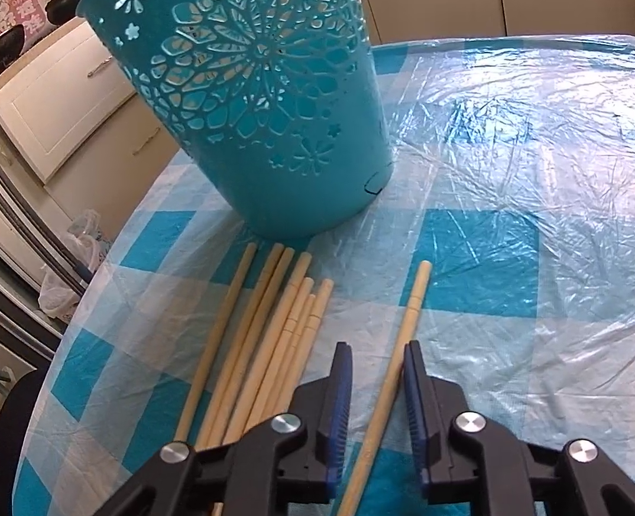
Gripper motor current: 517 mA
How far away from the viewer does the checked table at pixel (587, 249) sit (cm)? Number only.

11.9

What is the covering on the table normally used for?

Protecting the table from spills and scratches.

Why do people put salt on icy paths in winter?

Salt lowers the freezing point of water, which helps the ice melt.

What distance separates the spot at pixel (235, 401) from the checked table at pixel (587, 249) (cm)? Number only.

16.1

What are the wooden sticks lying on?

The wooden sticks are lying on a blue and white checked tablecloth.

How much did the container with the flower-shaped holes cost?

Can't tell from the photo.

Range to the teal cut-out basket at pixel (256, 101) (cm)? Number only.

12.9

For the spot at pixel (235, 401) and the spot at pixel (499, 476), how much farther from the camera is the first (cm)? Number only.

8.7

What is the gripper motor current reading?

517 mA.

